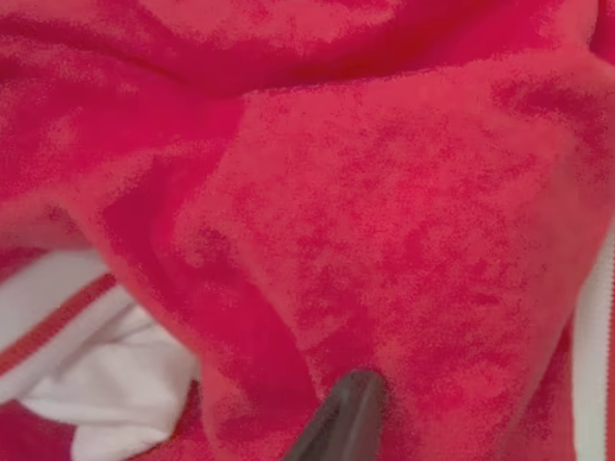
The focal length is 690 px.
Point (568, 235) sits 9.8 cm from the camera.
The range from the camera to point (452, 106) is 9.7 cm.
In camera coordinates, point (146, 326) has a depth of 14.9 cm.
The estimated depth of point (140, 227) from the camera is 11.8 cm.
